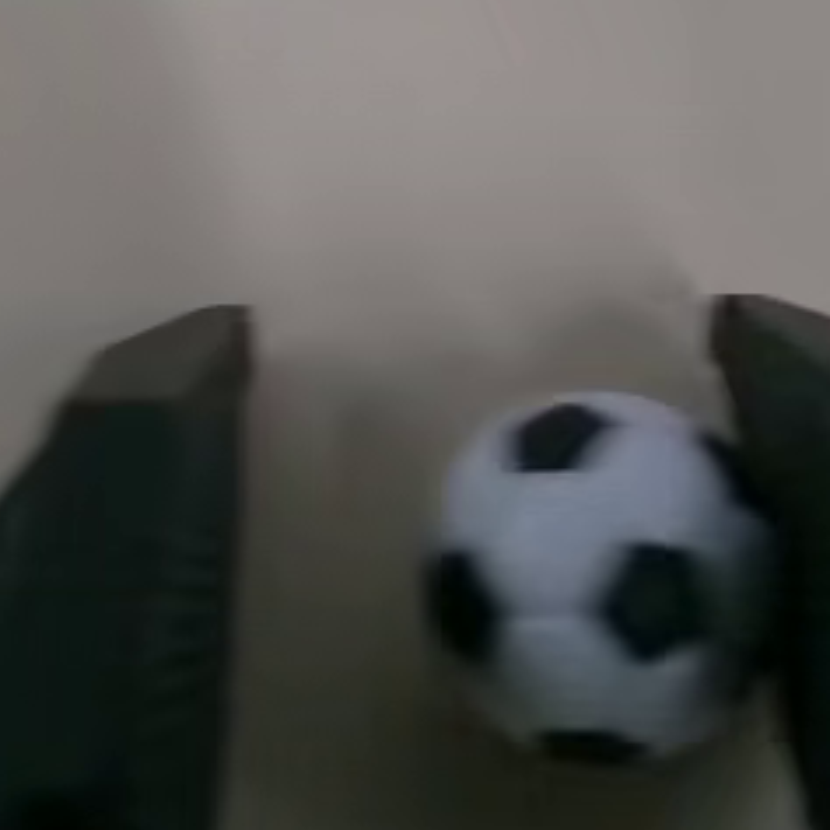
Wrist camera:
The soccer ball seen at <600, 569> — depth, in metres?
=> 0.076 meters
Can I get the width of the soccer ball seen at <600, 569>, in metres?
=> 0.020 meters
